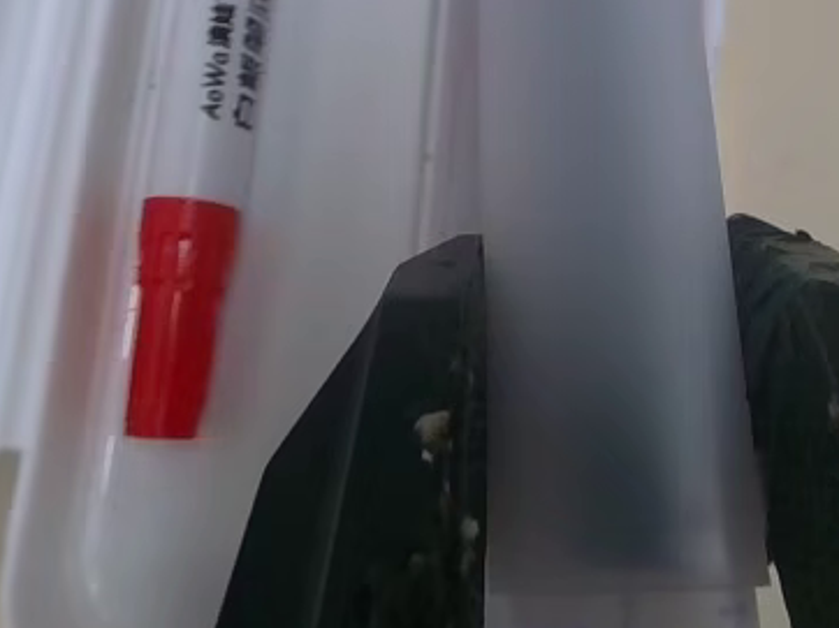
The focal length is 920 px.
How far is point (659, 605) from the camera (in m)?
0.078
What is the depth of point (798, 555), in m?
0.074
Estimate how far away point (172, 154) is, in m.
0.132
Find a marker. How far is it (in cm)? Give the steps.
Location: (214, 66)
Opposite edges: (174, 25), (266, 36)
Size in pixels = sqrt((266 - 174)^2 + (36 - 25)^2) = 93 px
Real size: about 1.4 cm
Distance = focal length * real size / size in pixels = 920 * 1.4 / 93 = 13.8 cm
